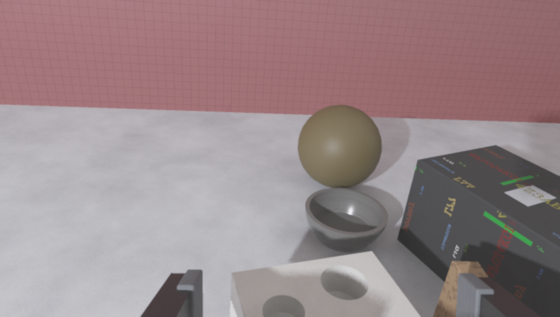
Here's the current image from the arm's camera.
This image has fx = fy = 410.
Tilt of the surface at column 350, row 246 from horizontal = 66°
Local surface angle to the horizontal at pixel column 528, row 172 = 0°
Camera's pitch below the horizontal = 27°
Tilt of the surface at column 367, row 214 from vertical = 24°
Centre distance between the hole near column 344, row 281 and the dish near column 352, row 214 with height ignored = 0.10 m
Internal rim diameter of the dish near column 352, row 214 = 0.05 m
